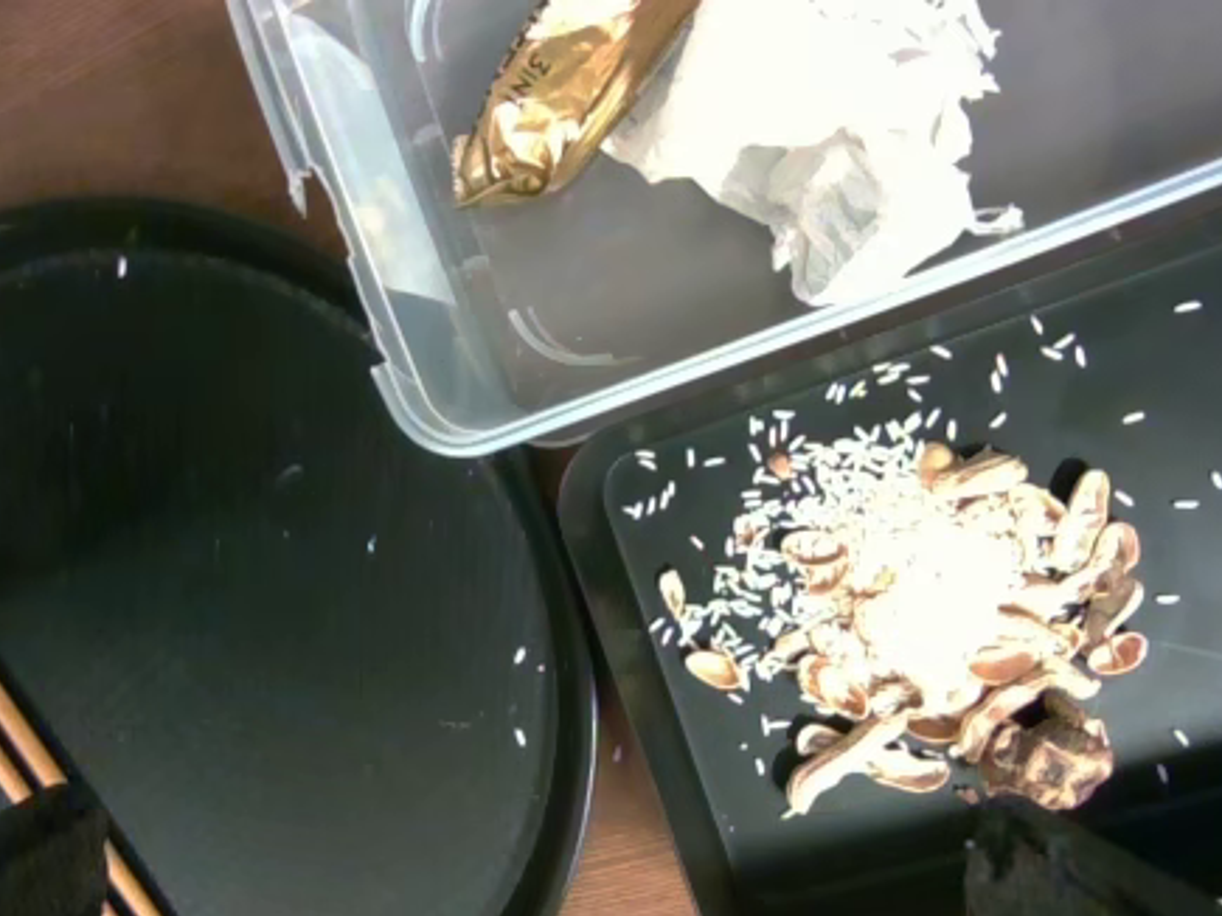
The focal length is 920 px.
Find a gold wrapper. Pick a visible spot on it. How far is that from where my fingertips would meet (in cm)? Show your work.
Where the fingertips would meet: at (529, 838), depth ≈ 9.5 cm
Gold wrapper: at (585, 54), depth ≈ 28.0 cm
Forward = object depth - fingertip depth = 28.0 - 9.5 = 18.5 cm
Right of the fingertips ≈ 1.7 cm
Down from the fingertips ≈ -17.3 cm
Straight-line distance = √(forward² + right² + down²) = √(18.5² + 1.7² + (-17.3)²) = 25.4 cm
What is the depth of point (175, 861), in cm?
36.3
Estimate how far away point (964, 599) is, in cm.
29.1
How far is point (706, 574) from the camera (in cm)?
31.3
